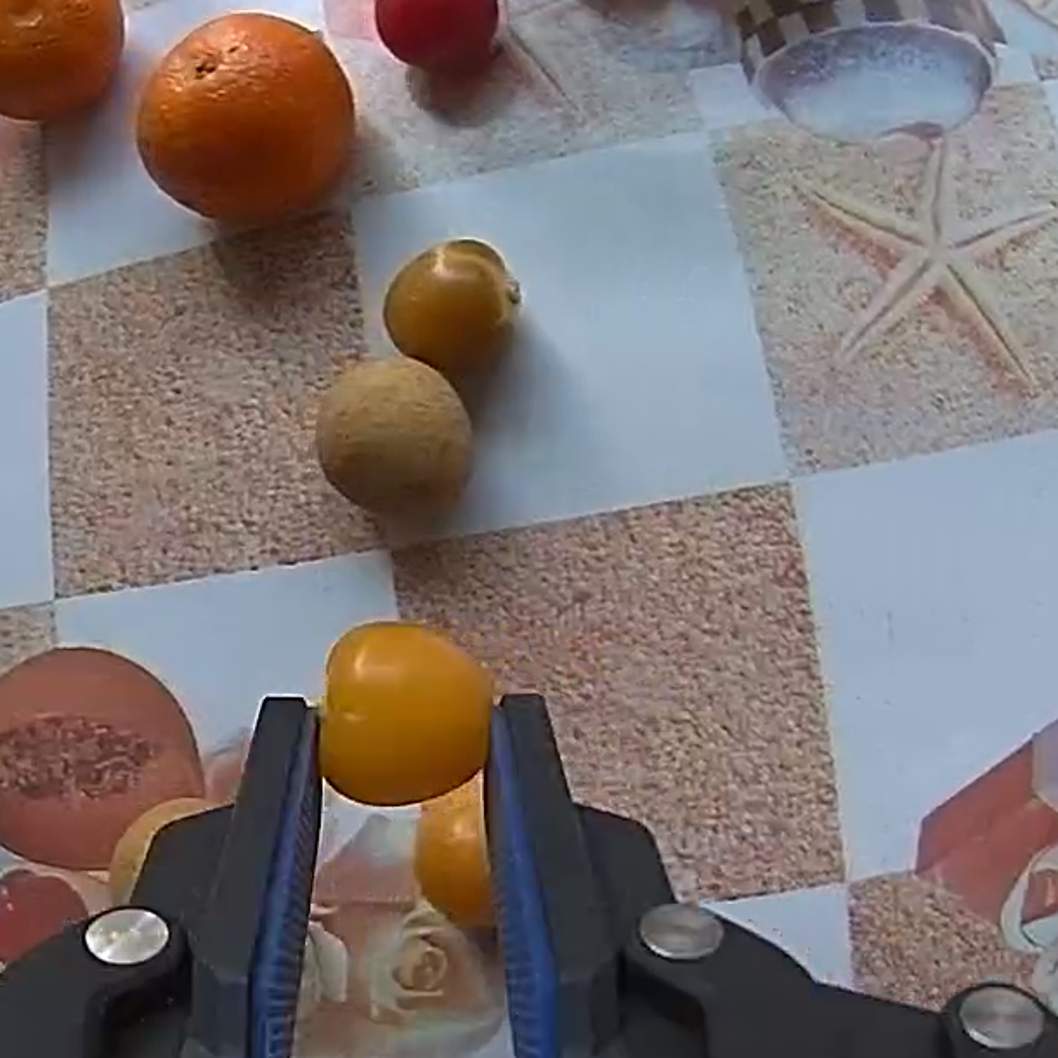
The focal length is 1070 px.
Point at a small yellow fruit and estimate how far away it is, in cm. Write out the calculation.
Location: (453, 306)
Edges: (423, 364), (479, 241)
Apparent size = sqrt((479 - 423)^2 + (364 - 241)^2) = 135 px
True size: about 2.1 cm
Distance = focal length * true size / apparent size = 1070 * 2.1 / 135 = 16.6 cm
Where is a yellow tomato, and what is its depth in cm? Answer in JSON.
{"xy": [406, 713], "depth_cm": 11.4}
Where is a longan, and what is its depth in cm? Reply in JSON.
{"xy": [398, 436], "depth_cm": 15.6}
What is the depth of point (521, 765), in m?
0.102
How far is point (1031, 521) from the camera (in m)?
0.147
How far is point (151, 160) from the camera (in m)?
0.176
